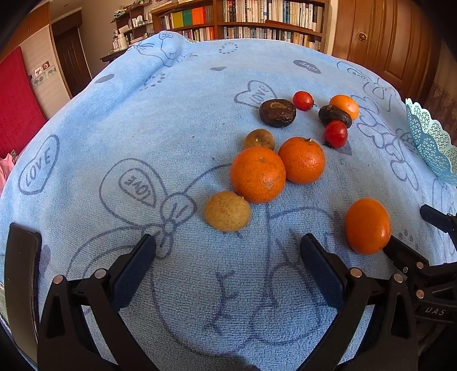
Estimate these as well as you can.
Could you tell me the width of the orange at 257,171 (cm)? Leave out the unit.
3.7
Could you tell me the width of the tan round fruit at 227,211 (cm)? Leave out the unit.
2.8
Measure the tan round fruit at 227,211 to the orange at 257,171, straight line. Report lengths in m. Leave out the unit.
0.031
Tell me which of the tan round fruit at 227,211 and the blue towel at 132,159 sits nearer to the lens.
tan round fruit
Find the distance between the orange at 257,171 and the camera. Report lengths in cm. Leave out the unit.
10.6
